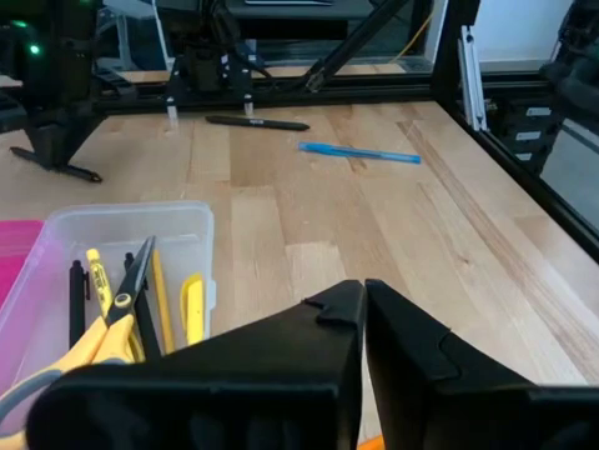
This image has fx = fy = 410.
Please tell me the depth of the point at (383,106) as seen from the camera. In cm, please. 61.5 centimetres
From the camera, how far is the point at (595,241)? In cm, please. 37.3 centimetres
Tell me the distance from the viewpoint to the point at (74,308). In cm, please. 30.1 centimetres
